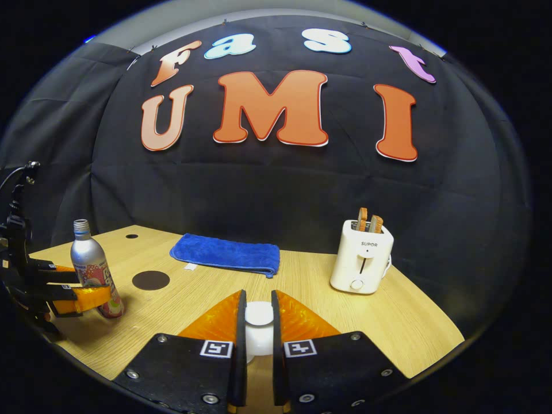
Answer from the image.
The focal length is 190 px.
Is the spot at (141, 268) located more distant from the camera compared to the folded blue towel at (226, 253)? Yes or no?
no

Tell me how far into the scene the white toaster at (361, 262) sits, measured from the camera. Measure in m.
~0.356 metres

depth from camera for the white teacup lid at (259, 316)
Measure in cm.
~10.4 centimetres

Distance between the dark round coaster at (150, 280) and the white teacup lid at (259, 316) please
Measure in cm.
~40.6 centimetres

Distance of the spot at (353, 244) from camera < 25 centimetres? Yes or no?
no

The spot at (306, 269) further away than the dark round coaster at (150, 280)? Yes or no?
yes

